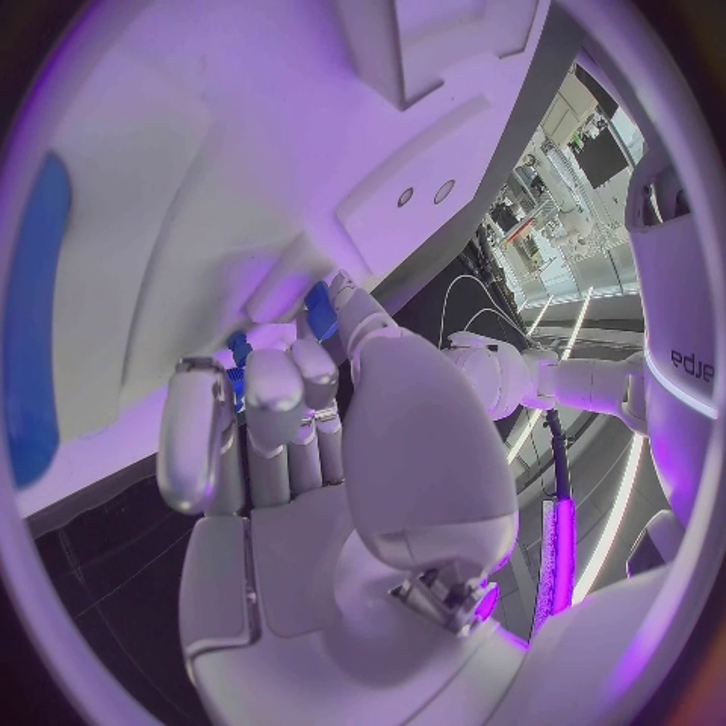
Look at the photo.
Operator: Using depth, how far is point column 371, row 203 from point column 436, row 251?
A: 575 millimetres
B: 278 millimetres
C: 134 millimetres
D: 1192 millimetres
Robot: B
Operator: Which is nearer to us in this shot, point column 218, row 280 or point column 419, row 179?
A: point column 218, row 280
B: point column 419, row 179
Robot: A
Operator: distance camera point column 336, row 259
A: 71 millimetres
B: 38 millimetres
C: 133 millimetres
D: 251 millimetres
Robot: C
Operator: Give me the range from the camera to point column 257, row 209.
A: 95 millimetres
B: 220 millimetres
C: 63 millimetres
D: 145 millimetres
Robot: C
Operator: What distance separates point column 371, row 203 from the camera?
A: 22 millimetres
B: 45 millimetres
C: 10 millimetres
D: 94 millimetres
Robot: D
